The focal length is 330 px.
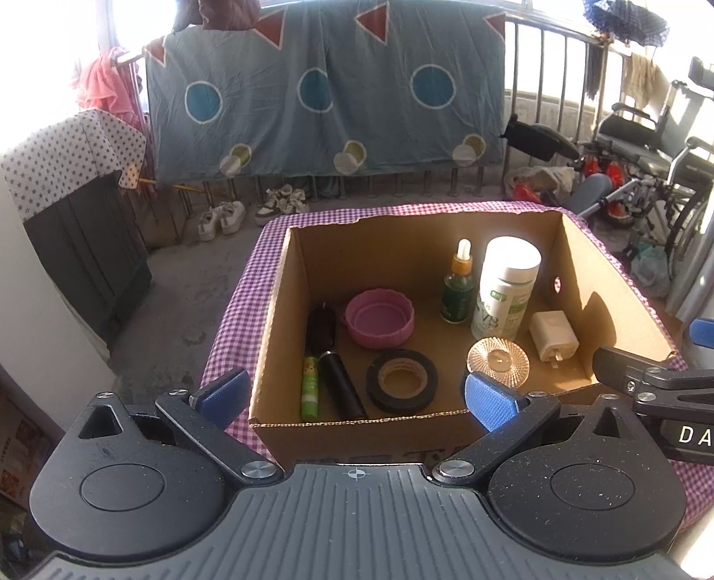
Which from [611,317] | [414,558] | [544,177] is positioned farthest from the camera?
[544,177]

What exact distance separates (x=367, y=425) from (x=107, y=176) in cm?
114.0

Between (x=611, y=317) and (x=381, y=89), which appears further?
(x=381, y=89)

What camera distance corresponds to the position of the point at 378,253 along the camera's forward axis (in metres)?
0.332

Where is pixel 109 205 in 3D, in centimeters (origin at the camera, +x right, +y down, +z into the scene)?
(-82.2, -29.1, 85.3)

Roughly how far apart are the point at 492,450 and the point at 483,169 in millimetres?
1674

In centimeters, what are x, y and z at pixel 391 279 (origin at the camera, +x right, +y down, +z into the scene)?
(3.5, -1.4, 35.2)

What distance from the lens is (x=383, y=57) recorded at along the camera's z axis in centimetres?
112.3

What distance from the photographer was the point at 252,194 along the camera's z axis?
1.541 m

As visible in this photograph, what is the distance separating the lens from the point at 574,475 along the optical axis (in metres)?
0.050

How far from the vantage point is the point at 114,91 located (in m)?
1.030

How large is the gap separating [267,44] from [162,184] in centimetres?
83.6

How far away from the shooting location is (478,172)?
4.926 ft

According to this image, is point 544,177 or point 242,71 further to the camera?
point 544,177

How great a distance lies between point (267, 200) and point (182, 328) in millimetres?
727

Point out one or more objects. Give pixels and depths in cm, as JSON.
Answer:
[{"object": "open cardboard box", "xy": [272, 321], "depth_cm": 22.0}, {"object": "dark cabinet", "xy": [85, 237], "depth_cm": 75.7}, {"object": "purple checked cloth", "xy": [232, 312], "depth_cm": 37.8}, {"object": "green dropper bottle", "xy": [458, 286], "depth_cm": 31.3}, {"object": "white charger", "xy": [554, 341], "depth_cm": 28.0}, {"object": "white bottle", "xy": [507, 290], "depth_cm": 26.5}]

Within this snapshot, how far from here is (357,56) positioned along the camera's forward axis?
1.119m

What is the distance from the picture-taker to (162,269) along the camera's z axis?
1.241 meters
